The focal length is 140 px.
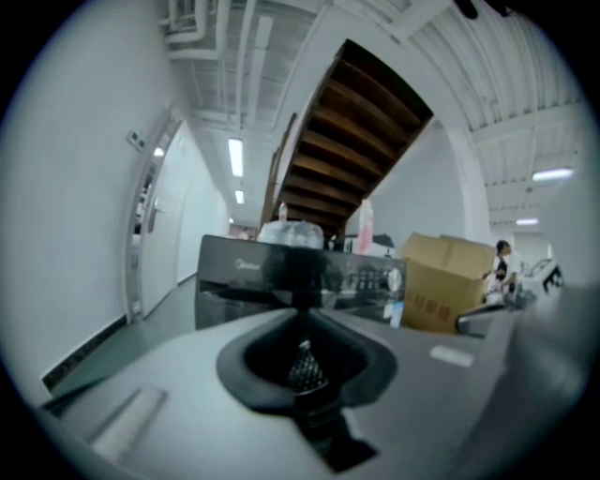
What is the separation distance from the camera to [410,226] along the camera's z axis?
1408mm

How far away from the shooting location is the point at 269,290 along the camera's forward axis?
26.9 centimetres

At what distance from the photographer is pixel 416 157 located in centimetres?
128.4

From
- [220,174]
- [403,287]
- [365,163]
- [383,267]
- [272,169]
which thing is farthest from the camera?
[220,174]

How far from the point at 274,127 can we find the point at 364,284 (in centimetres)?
208.0

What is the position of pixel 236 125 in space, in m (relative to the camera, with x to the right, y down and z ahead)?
(-0.843, -1.501, 1.434)

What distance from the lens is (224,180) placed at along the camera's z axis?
10.818ft

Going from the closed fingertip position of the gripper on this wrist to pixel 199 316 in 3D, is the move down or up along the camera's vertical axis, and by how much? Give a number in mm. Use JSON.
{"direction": "down", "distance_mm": 103}

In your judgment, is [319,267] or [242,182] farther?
[242,182]

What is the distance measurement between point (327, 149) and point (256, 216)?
3.54 meters

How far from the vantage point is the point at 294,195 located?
189.2 centimetres

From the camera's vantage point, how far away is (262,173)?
9.470 feet

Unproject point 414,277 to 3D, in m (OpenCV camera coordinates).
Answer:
(0.705, 0.228, 0.731)

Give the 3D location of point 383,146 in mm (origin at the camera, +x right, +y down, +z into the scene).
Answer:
(970, -1114, 1353)

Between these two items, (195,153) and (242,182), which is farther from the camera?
(242,182)

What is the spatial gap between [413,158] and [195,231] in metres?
3.54

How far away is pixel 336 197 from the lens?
1.89 m

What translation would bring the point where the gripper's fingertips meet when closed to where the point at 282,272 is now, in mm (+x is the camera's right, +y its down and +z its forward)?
(-47, 11, 169)

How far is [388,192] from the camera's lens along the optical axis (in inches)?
66.24

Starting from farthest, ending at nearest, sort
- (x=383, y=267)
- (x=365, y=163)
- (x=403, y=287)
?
1. (x=365, y=163)
2. (x=403, y=287)
3. (x=383, y=267)

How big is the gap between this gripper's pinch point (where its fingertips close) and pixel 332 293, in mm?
210

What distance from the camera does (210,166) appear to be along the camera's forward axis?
7.429 feet

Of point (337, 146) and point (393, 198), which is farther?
point (393, 198)

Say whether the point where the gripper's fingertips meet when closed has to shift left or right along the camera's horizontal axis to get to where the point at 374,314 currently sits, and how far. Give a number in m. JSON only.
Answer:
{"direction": "right", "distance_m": 0.191}

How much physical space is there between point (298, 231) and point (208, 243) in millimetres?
994

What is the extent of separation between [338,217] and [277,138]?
1.58 meters

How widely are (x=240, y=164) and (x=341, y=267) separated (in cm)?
270.6
